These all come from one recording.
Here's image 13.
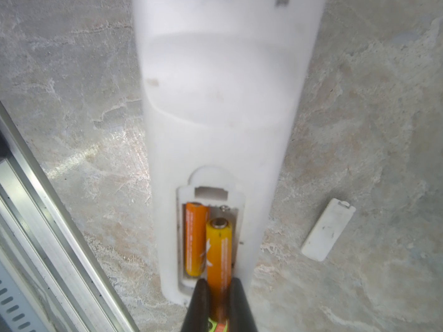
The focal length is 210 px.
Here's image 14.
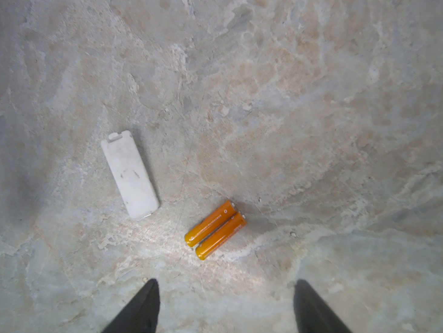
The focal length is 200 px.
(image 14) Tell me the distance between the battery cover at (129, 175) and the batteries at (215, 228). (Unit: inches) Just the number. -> 2.9
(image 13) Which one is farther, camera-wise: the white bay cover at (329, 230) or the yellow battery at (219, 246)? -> white bay cover
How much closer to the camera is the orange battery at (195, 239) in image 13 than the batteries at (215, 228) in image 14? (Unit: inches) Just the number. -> 2.3
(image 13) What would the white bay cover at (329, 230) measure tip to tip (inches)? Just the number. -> 2.4
